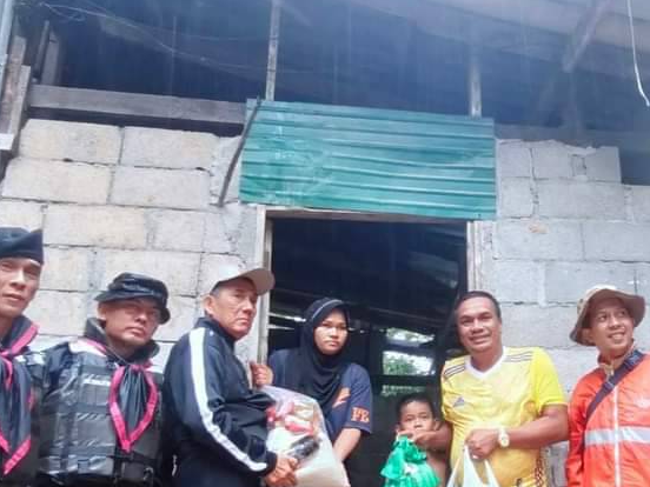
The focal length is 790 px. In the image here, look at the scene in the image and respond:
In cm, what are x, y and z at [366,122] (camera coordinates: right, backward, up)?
(28, -518, 76)

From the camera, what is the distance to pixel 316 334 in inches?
141

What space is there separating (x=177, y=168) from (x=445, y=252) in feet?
9.50

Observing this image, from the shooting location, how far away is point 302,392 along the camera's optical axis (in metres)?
3.54

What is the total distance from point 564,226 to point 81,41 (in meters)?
3.74

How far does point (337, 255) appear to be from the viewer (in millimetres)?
7524

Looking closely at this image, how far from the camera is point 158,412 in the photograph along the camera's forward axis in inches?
115

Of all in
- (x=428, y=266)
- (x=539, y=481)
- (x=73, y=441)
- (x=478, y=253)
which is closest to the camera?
(x=73, y=441)

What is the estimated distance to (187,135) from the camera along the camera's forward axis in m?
5.06

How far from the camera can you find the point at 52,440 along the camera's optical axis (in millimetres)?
2717

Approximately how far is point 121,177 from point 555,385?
285 cm

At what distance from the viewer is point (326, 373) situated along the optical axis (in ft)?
11.8

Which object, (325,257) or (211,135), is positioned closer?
(211,135)

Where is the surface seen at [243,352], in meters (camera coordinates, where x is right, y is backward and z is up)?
(-0.45, -4.44, -0.61)

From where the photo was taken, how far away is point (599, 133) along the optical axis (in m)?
5.11

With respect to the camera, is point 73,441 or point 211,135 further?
point 211,135

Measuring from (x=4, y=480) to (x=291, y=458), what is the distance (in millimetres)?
980

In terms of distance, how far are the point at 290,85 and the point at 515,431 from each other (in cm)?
343

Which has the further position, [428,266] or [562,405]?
[428,266]

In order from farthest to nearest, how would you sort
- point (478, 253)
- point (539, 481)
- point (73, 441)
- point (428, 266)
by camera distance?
point (428, 266) > point (478, 253) > point (539, 481) > point (73, 441)

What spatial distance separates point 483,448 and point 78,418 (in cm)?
156

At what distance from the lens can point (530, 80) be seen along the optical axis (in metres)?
5.80

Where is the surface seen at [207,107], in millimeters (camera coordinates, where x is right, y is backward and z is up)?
(-713, -5218, 835)
